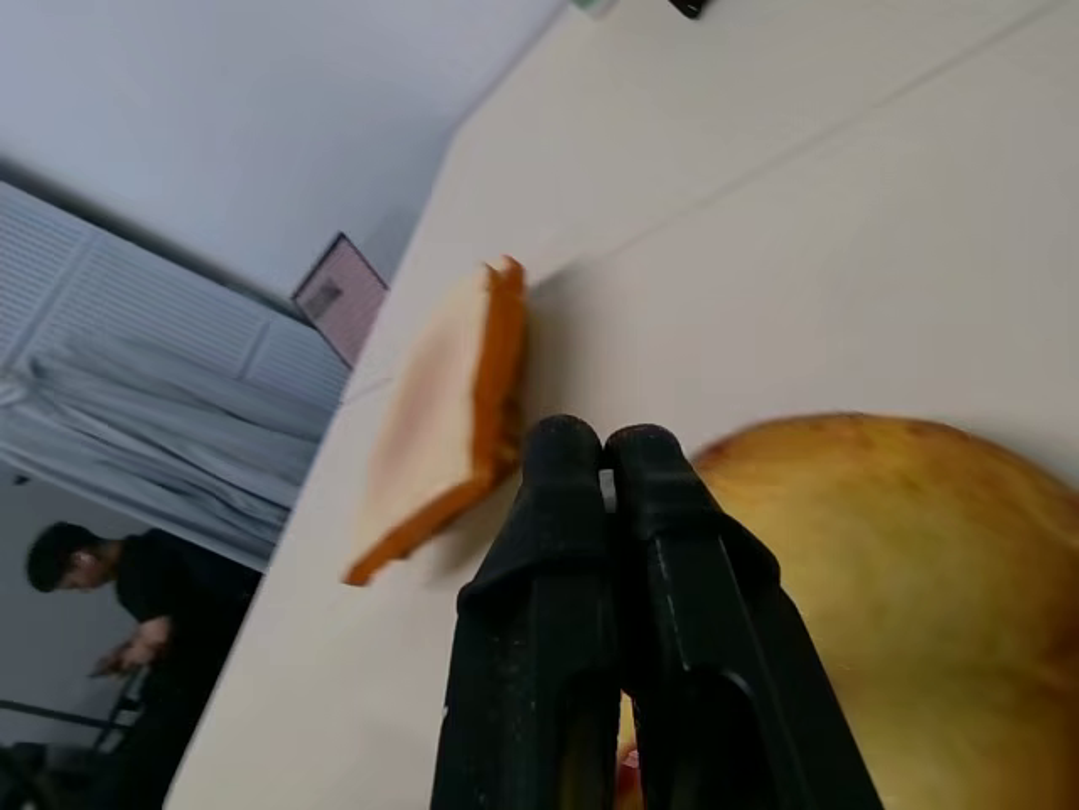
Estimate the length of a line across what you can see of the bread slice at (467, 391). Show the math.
True size ≈ 14.1 cm
Opposite edges: (410, 552), (514, 260)
Size in the image = √((514 − 410)² + (552 − 260)²) = 310 px
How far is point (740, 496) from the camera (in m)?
0.143
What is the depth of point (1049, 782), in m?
0.085
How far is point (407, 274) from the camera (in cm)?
68.9
